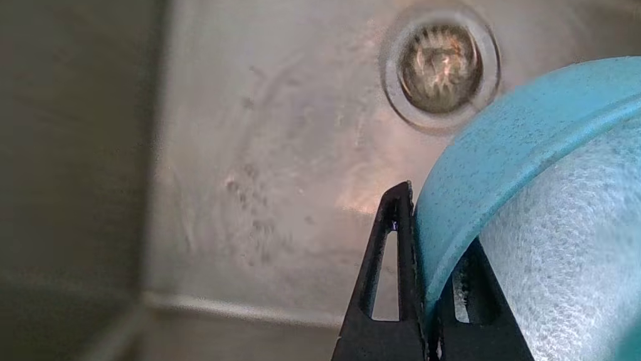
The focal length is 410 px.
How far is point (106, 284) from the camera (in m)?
0.307
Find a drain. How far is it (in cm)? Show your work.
Location: (439, 64)
Opposite edges: (391, 104), (485, 25)
Span in pixels = √((485 - 391)² + (104 - 25)²) = 123 px
True span ≈ 11.8 cm
Distance from the camera = focal length · true span / span in pixels = 410 · 11.8 / 123 = 39.3 cm
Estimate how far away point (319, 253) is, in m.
0.410
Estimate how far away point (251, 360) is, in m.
0.360
